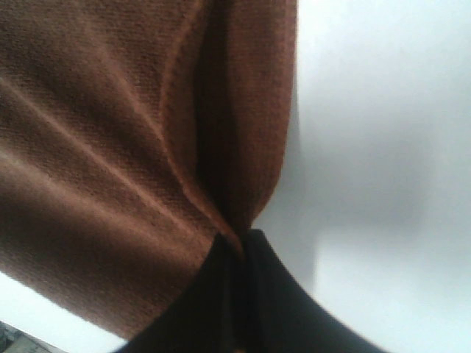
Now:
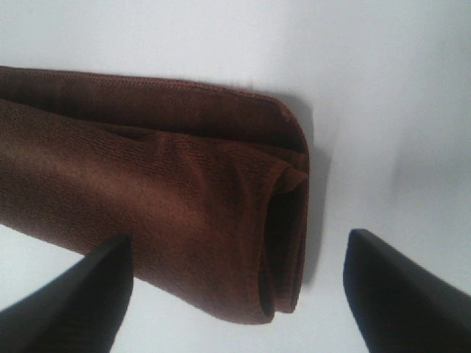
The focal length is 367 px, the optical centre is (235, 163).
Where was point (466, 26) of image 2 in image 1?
out of view
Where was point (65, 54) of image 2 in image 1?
out of view
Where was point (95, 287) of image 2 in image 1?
on the gripper
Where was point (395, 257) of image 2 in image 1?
on the gripper
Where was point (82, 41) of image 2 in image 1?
out of view
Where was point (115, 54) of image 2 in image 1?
out of view
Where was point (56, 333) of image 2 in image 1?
on the gripper
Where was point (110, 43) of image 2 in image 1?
out of view
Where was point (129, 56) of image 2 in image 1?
out of view
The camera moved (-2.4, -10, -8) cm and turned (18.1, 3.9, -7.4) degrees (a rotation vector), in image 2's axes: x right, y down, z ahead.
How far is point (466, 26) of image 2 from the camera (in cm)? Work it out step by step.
Match in image 1: out of view, so can't triangulate
Depth ~ 14.7 cm
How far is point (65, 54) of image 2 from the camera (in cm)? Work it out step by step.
Match in image 1: out of view, so can't triangulate
Depth ~ 22.8 cm
